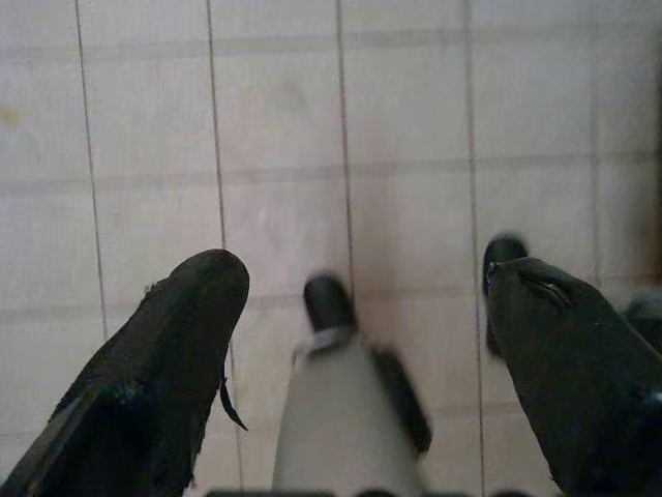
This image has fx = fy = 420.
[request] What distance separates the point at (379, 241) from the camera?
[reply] 65.0 cm
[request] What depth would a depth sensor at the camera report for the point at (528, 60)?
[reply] 63.0 cm
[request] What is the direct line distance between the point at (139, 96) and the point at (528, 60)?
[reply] 59.2 cm
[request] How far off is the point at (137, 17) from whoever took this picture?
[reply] 62.2 cm
